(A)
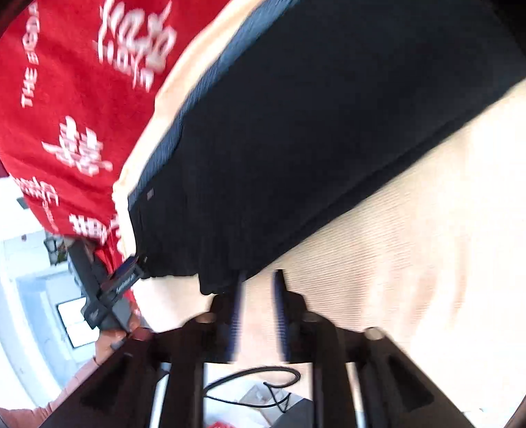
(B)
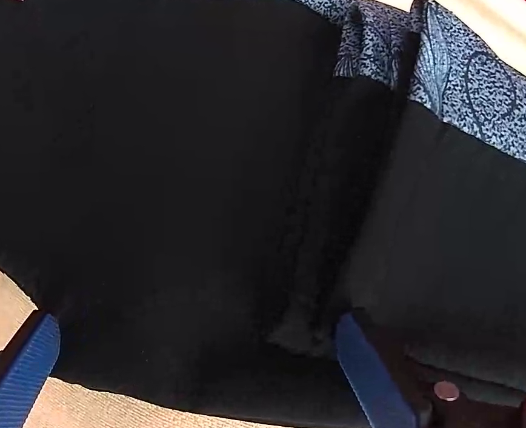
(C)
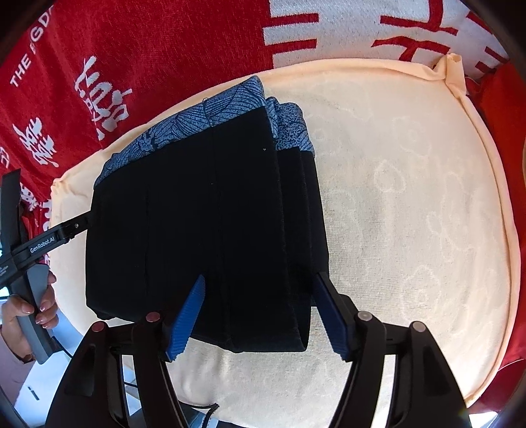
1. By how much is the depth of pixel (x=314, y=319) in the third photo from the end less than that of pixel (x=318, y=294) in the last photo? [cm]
2.3
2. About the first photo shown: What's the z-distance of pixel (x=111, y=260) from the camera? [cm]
91.6
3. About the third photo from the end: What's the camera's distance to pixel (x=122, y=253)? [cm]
61.9
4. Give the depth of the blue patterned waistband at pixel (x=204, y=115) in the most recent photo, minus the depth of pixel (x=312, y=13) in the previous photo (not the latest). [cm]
-2.9
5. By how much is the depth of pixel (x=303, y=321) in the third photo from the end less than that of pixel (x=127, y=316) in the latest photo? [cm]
5.8
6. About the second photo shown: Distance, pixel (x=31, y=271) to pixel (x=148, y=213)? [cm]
5.7
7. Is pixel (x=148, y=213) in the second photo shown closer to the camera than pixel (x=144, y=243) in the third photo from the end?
yes
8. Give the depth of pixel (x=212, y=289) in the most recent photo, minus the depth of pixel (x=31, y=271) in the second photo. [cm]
-2.2
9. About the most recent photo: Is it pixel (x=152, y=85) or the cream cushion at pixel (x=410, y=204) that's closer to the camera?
cream cushion at pixel (x=410, y=204)
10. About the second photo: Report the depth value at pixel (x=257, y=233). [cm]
13.4
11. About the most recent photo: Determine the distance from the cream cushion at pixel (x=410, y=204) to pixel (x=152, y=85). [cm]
27.9
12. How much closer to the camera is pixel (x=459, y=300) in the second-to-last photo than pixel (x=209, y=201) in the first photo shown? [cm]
7.3
